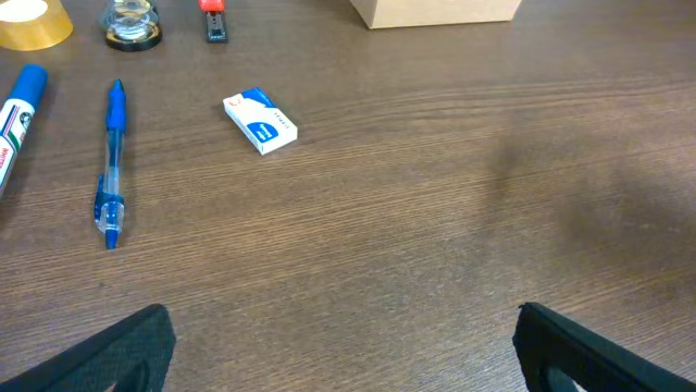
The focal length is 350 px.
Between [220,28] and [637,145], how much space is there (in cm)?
40.5

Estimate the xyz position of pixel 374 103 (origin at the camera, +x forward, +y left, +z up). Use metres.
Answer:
(0.306, -0.023, 0.081)

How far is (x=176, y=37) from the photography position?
12.50 inches

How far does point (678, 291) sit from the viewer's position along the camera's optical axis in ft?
0.80

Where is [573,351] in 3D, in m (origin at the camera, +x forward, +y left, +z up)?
(0.073, -0.047, -0.032)

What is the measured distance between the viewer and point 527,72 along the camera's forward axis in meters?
0.37

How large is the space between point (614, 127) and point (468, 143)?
0.17 metres

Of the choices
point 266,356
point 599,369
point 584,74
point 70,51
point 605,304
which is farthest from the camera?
point 584,74

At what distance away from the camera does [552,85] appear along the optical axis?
1.199 feet

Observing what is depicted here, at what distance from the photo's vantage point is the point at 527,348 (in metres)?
0.09

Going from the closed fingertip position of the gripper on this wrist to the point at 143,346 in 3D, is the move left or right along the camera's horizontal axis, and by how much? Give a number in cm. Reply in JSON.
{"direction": "left", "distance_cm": 4.7}

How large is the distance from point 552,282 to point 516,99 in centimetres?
18.8

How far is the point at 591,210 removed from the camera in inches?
10.83

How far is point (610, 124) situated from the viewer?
1.120 feet

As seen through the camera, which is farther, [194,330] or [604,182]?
[604,182]

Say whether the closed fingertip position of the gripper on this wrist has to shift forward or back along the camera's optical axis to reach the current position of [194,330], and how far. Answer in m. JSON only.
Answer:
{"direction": "forward", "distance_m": 0.089}

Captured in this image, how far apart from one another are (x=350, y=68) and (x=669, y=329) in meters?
0.31

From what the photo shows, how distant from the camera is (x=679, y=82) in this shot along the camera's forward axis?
16.03 inches

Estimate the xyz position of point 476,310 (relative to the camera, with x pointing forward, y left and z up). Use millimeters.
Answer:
(214, -78, -69)

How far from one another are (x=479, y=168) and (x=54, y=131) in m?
0.31

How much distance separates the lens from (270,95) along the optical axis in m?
0.29

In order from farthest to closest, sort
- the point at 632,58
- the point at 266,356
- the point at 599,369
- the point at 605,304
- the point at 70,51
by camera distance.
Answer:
the point at 632,58 > the point at 70,51 > the point at 605,304 > the point at 266,356 > the point at 599,369

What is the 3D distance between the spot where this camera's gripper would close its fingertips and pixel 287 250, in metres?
0.13

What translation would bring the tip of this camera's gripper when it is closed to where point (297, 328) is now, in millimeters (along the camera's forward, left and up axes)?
(98, 27, -38)

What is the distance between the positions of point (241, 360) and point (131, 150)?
0.16 m

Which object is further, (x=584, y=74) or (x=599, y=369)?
(x=584, y=74)

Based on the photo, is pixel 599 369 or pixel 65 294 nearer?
pixel 599 369
